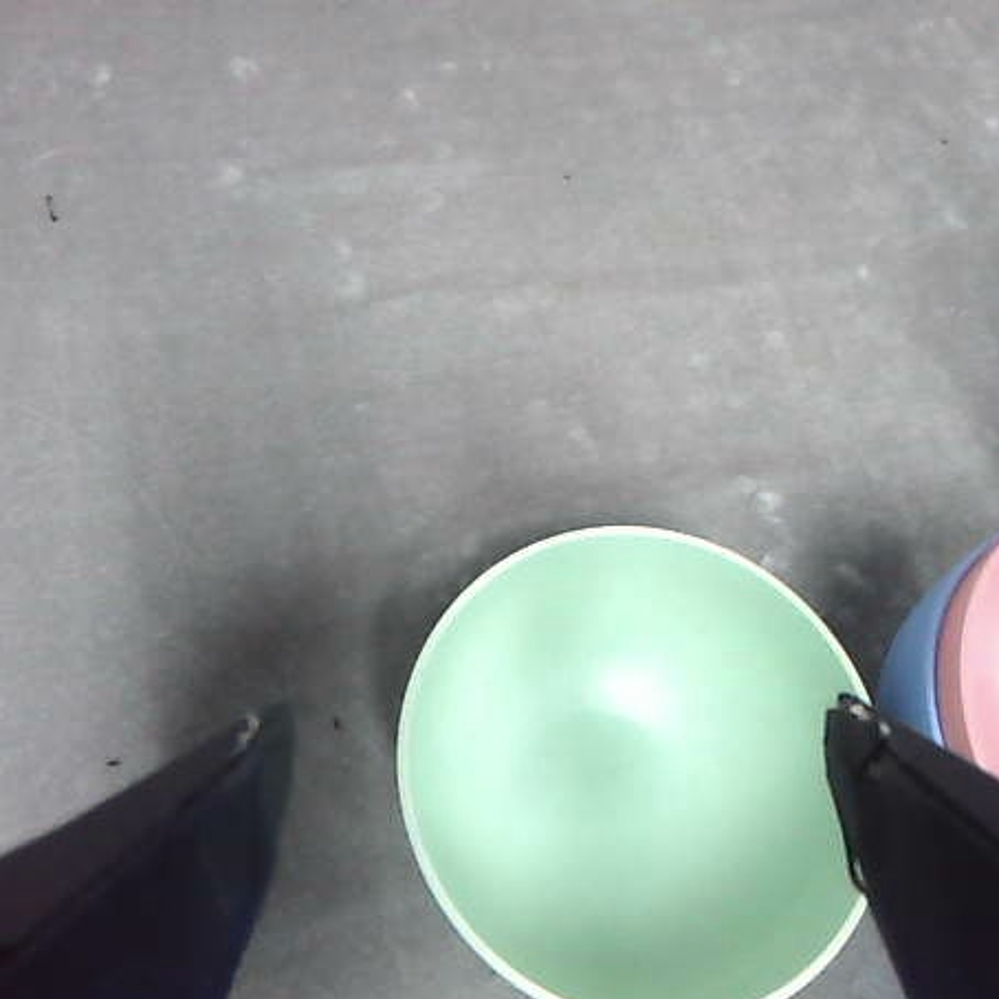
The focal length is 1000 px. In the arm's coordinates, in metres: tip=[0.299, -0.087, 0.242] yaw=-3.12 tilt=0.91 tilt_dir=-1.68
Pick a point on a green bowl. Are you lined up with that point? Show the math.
Green bowl: pixel (621, 819)
Going straight down, the gripper lands at: (467, 931)
Offset right in the image ~ 0.057 m
Offset up in the image ~ 0.049 m
Image right, in the arm's axes = (cos(yaw), sin(yaw)) = (cos(-3.12), sin(-3.12)) = (-1.000, -0.022)
Image up, in the arm's axes = (-sin(yaw), cos(yaw)) = (0.022, -1.000)
Move = offset right * image right + offset up * image up = 0.057 * (-1.000, -0.022) + 0.049 * (0.022, -1.000) = (-0.056, -0.050) m
Goal = tip + move = (0.299, -0.087) + (-0.056, -0.050) = (0.243, -0.137) m
Length of the move = sqrt((-0.056)**2 + (-0.050)**2) = 0.075 m
Lined up (within 0.02 m)? 0.075 >= 0.02, so no
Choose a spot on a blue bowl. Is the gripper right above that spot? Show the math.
Blue bowl: pixel (909, 665)
Going straight down, the gripper lands at: (467, 931)
Offset right in the image ~ 0.131 m
Offset up in the image ~ 0.077 m
Image right, in the arm's axes = (cos(yaw), sin(yaw)) = (cos(-3.12), sin(-3.12)) = (-1.000, -0.022)
Image up, in the arm's axes = (-sin(yaw), cos(yaw)) = (0.022, -1.000)
Move = offset right * image right + offset up * image up = 0.131 * (-1.000, -0.022) + 0.077 * (0.022, -1.000) = (-0.129, -0.080) m
Goal = tip + move = (0.299, -0.087) + (-0.129, -0.080) = (0.170, -0.167) m
Length of the move = sqrt((-0.129)**2 + (-0.080)**2) = 0.152 m
Lined up (within 0.02 m)? 0.152 >= 0.02, so no
